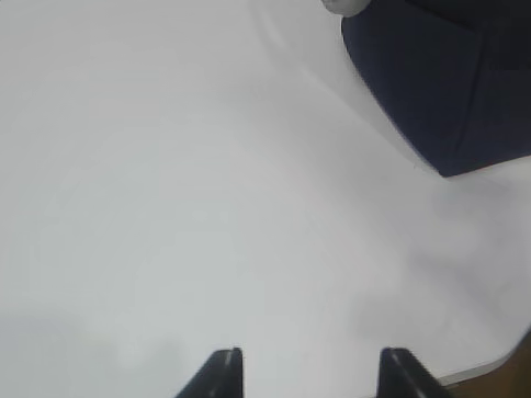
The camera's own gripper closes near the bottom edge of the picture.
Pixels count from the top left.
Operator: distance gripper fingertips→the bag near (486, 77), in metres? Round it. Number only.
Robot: 0.31
